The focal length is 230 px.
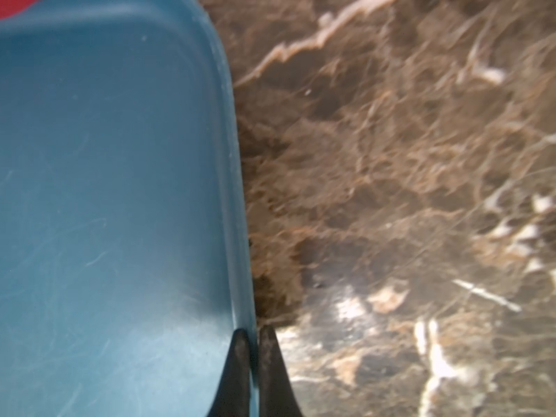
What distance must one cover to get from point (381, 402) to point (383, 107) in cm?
11.9

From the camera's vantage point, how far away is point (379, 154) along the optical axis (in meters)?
0.090

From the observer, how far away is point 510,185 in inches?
3.74

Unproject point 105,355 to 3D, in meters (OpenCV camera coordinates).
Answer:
(-0.076, 0.060, 0.095)

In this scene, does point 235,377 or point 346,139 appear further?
point 346,139

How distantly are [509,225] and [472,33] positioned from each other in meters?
0.066

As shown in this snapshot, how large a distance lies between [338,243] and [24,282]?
132mm

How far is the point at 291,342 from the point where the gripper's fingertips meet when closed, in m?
0.018

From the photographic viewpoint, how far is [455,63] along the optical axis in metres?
0.085

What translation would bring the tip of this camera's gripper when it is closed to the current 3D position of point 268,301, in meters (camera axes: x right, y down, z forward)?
(0.005, -0.013, 0.004)

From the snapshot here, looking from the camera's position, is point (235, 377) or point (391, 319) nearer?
point (235, 377)

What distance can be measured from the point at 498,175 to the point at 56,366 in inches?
7.67

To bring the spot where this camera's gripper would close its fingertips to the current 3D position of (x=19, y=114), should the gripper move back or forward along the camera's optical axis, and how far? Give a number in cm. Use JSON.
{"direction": "back", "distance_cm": 1.7}

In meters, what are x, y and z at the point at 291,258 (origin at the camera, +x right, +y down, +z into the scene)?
(0.005, 0.019, 0.096)

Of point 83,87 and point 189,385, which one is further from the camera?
point 189,385

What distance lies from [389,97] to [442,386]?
0.119 m

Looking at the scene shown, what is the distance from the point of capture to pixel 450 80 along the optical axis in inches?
3.39

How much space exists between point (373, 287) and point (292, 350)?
43 mm

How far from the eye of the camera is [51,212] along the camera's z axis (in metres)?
0.084

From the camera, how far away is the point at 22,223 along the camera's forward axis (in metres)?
0.084

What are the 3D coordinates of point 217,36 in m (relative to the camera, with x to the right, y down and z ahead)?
(-0.021, -0.054, 0.077)

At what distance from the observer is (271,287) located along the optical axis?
9.8cm

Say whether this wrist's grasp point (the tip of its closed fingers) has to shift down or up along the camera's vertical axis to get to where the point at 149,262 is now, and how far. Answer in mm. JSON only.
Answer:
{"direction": "up", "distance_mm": 30}

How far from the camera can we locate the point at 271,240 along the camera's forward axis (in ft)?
0.307

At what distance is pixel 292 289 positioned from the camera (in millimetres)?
98
